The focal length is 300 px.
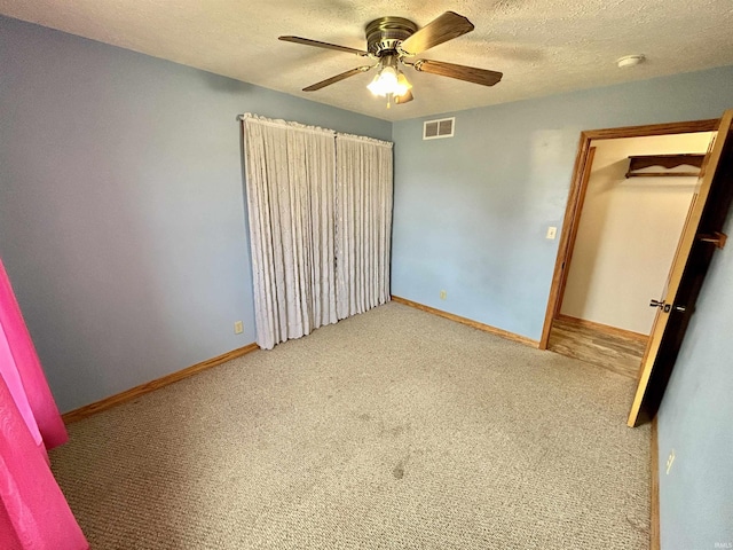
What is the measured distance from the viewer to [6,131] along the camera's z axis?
1532mm

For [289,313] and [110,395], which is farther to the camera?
[289,313]

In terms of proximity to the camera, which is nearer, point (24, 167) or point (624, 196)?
point (24, 167)

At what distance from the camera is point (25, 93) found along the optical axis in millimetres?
1555

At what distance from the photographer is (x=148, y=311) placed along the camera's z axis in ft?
7.06

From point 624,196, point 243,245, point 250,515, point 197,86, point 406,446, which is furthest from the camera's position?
point 624,196

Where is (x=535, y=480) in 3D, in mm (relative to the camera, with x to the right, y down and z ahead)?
(894, 1088, 1581)

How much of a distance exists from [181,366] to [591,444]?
293 cm

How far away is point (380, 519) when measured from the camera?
4.55 feet

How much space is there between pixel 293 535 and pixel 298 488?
22 centimetres

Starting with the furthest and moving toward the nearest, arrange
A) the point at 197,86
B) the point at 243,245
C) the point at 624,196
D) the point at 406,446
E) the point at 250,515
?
the point at 624,196 → the point at 243,245 → the point at 197,86 → the point at 406,446 → the point at 250,515

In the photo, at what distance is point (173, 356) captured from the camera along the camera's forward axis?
7.68ft

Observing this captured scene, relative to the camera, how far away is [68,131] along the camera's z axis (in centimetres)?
169

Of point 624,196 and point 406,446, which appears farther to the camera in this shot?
point 624,196

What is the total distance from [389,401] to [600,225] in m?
3.06

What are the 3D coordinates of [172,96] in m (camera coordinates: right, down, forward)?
(-1.31, -1.21, 2.02)

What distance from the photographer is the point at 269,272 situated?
2699mm

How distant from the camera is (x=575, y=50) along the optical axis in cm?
171

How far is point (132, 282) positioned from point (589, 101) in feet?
12.0

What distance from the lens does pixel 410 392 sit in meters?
2.28

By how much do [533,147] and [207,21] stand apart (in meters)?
2.60

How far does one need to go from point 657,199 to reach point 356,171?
10.00ft

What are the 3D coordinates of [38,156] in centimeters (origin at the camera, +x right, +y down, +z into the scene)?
(-179, -65, 163)
